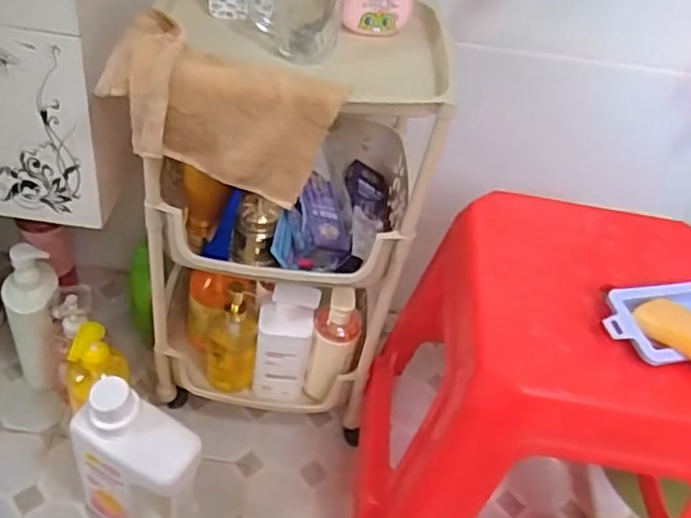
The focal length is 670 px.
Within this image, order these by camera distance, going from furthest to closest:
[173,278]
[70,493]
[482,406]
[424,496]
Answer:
[173,278] > [70,493] > [424,496] > [482,406]

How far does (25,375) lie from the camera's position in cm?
99.0

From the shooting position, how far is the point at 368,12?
2.423ft

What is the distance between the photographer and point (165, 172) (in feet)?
2.730

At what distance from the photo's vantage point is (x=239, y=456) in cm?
101.0

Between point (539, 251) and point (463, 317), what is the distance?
10.8 centimetres

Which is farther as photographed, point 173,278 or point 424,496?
point 173,278

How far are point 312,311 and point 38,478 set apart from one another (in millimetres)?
450

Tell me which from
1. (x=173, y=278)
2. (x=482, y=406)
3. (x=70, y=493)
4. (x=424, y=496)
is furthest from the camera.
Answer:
(x=173, y=278)

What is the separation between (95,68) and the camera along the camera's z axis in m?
0.645

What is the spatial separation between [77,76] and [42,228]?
466mm

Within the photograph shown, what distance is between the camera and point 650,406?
0.631 m

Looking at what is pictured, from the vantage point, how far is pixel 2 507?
88.8 centimetres

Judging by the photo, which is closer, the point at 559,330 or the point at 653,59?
the point at 559,330

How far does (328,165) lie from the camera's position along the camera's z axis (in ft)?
2.882

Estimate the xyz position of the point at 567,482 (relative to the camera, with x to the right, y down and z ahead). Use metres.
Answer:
(0.335, 0.339, 1.065)

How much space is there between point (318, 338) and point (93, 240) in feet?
1.623

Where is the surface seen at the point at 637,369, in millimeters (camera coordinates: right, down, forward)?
(260, 98, 631)

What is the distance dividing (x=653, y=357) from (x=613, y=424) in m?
0.070

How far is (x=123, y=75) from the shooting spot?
2.022 ft

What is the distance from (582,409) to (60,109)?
58.4 centimetres

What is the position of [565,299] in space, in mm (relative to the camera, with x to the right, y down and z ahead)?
(213, 39, 681)

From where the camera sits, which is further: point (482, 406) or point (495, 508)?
point (495, 508)
